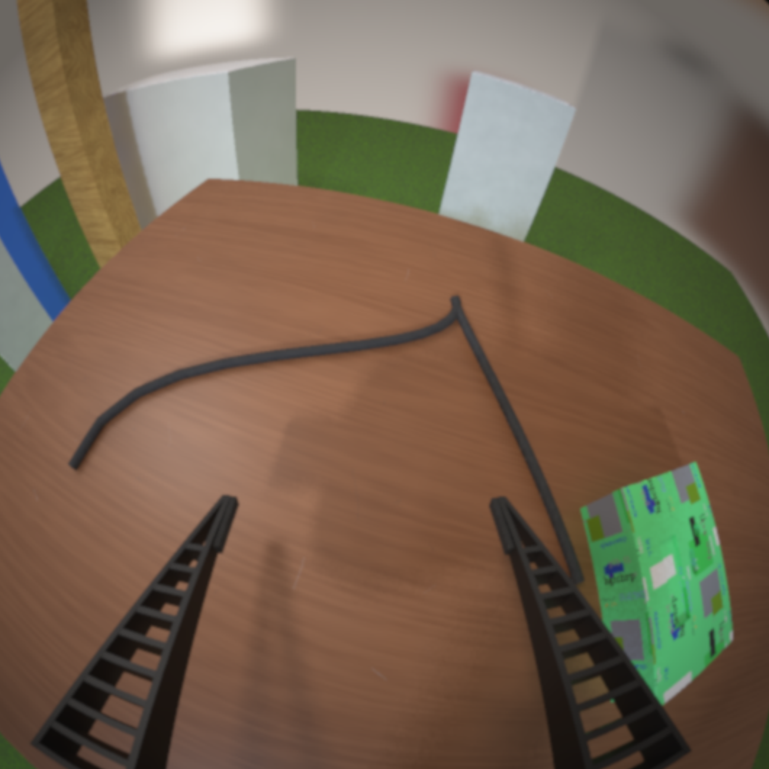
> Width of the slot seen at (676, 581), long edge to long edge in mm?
16
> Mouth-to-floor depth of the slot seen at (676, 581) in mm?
3
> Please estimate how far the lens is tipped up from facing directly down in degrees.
34
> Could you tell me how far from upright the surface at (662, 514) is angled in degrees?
90
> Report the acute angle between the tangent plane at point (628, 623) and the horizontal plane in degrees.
90
